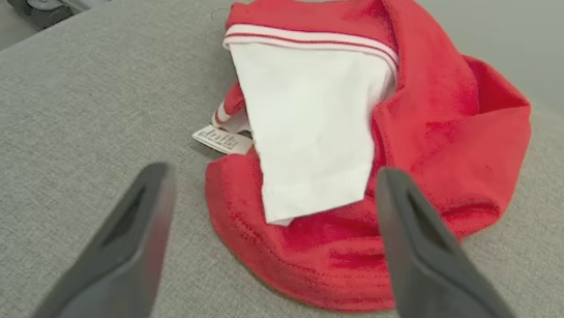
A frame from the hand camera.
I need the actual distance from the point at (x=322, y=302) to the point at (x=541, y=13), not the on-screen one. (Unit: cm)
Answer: 52.8cm
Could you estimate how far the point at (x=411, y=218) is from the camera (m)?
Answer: 0.097m
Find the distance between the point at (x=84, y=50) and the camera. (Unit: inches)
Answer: 11.5in
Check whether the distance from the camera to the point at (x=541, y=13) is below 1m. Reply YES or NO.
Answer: YES
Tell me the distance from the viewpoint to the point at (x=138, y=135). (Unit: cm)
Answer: 25.6cm
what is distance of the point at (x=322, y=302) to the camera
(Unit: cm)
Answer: 21.5cm
